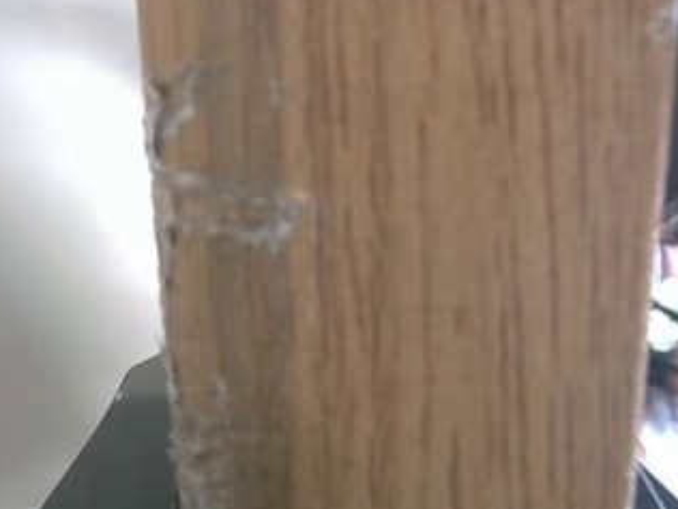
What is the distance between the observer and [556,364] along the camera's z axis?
6.0cm

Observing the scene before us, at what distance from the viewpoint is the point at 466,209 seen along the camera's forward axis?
0.059 metres

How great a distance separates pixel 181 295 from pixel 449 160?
0.020 metres

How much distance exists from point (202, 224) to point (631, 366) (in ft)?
0.103

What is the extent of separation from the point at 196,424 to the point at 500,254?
24mm

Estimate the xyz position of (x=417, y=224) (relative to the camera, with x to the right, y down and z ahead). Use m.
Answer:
(0.005, -0.002, 0.058)

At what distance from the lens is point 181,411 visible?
0.190 ft

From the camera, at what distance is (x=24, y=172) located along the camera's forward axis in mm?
179

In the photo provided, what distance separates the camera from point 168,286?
0.191 feet

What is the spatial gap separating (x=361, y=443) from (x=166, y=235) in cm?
2.0

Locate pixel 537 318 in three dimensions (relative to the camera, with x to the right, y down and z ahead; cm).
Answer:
(1.3, 0.4, 6.0)

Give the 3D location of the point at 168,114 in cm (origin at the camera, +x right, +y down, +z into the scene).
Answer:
(-1.2, -1.0, 5.8)

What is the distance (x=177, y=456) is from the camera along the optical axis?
5.9 cm

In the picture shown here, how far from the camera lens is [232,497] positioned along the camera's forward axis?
0.189ft

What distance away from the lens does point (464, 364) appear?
5.9 centimetres

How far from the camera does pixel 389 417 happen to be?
2.27 inches
